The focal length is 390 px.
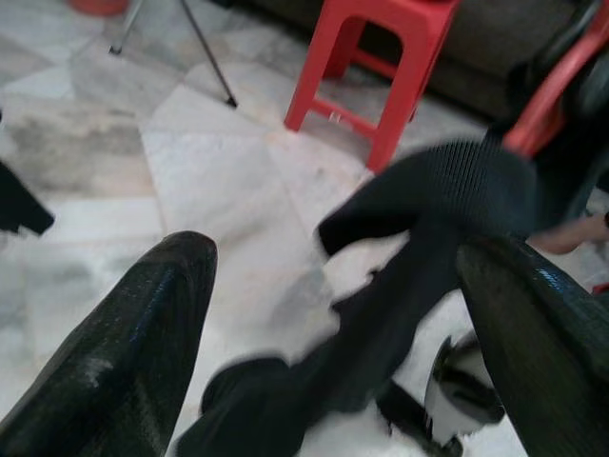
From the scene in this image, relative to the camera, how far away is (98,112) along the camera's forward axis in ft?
3.426

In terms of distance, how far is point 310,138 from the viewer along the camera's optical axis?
1.159m

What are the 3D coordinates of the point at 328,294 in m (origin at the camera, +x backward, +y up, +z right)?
(-0.898, -0.155, 0.043)

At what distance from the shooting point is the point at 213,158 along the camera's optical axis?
104.1 cm

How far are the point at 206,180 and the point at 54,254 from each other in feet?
1.239

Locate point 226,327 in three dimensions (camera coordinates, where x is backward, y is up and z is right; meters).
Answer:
(-0.808, -0.208, -0.175)

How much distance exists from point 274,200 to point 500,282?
3.097ft

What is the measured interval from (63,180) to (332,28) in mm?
754

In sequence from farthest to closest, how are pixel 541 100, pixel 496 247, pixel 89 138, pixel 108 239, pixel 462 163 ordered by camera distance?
1. pixel 89 138
2. pixel 108 239
3. pixel 541 100
4. pixel 462 163
5. pixel 496 247

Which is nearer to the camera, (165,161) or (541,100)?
(541,100)

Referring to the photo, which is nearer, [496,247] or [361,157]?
[496,247]

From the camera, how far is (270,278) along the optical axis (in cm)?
88.9

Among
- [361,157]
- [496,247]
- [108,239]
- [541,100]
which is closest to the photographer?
[496,247]

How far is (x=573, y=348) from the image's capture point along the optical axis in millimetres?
61

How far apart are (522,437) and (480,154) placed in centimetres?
12.6

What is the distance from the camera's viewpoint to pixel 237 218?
95.7 centimetres

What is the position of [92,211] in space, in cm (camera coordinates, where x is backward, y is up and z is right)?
(-88.7, 3.7, -50.5)

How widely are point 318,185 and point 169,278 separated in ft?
3.306

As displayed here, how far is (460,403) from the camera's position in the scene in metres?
0.469

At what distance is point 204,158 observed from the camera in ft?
3.391

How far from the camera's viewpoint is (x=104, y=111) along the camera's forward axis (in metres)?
1.049

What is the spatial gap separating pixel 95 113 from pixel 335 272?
2.556ft

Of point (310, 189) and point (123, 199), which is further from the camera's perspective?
point (310, 189)
